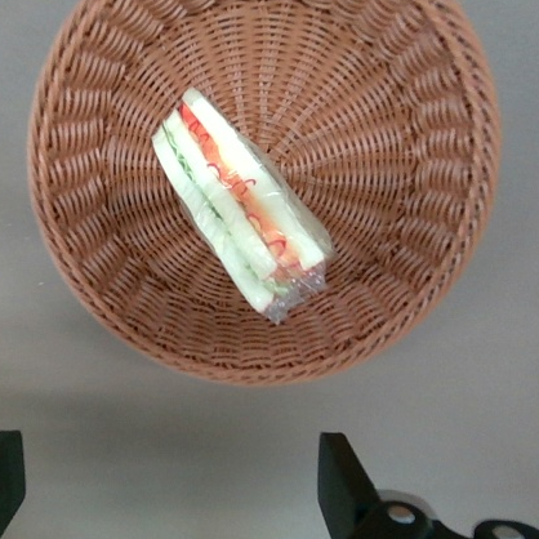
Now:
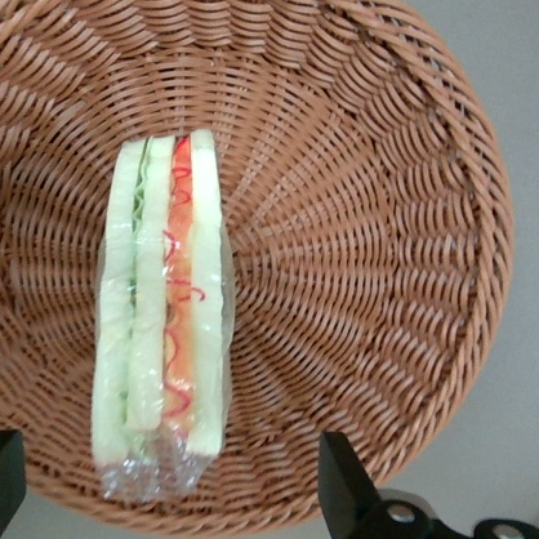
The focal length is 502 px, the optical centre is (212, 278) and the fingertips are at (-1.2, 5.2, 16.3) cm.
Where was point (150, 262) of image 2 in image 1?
[212, 188]
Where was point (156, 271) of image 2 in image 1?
[219, 189]
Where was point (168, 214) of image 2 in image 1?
[203, 154]
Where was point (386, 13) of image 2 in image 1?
out of view
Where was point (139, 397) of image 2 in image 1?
[256, 261]
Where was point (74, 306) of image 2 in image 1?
[202, 259]
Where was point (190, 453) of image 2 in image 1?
[306, 267]
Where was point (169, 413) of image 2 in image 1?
[278, 255]
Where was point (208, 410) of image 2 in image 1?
[299, 238]
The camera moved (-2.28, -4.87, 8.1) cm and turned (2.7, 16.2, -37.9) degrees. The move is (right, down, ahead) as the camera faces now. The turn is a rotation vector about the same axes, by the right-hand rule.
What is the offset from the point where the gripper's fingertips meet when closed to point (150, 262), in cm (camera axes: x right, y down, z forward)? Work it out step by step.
Same point in image 1: (212, 188)
Lens distortion: small
Without the rotation = (212, 188) rotated by (-2.7, -16.2, 37.9) degrees = (127, 182)
Shift in y = 182 − 262 = -80 px
Pixels from centre = 182 − 278 = -96 px
Depth = (focal length × move down − pixels from centre × move ahead) / shift = (502 × (-4.87) − (-96) × 8.1) / (-80) = (-2444.74 − (-777.6)) / (-80) = -1667.14 / (-80) = 20.8 cm
Right of the camera = (x − centre x) × depth / focal length = (150 − 212) × 20.8 / 502 = -2.6 cm
Down from the camera = (y − centre y) × depth / focal length = (262 − 278) × 20.8 / 502 = -0.7 cm
From the fingertips = (right, down, depth) − fingertips = (-2.6, -0.7, 20.8) − (-1.2, 5.2, 16.3) = (-1.4, -5.9, 4.5) cm
Between the fingers? no
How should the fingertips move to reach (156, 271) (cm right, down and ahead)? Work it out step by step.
Same point in image 1: (219, 189)
Lens distortion: small
Without the rotation = (219, 189) rotated by (-2.7, -16.2, 37.9) degrees = (132, 188)
Shift in y = 188 − 271 = -83 px
Pixels from centre = 188 − 278 = -90 px
Depth = (focal length × move down − pixels from centre × move ahead) / shift = (502 × (-4.87) − (-90) × 8.1) / (-83) = (-2444.74 − (-729)) / (-83) = -1715.74 / (-83) = 20.7 cm
Right of the camera = (x − centre x) × depth / focal length = (156 − 212) × 20.7 / 502 = -2.3 cm
Down from the camera = (y − centre y) × depth / focal length = (271 − 278) × 20.7 / 502 = -0.3 cm
From the fingertips = (right, down, depth) − fingertips = (-2.3, -0.3, 20.7) − (-1.2, 5.2, 16.3) = (-1.1, -5.5, 4.4) cm
Between the fingers? no
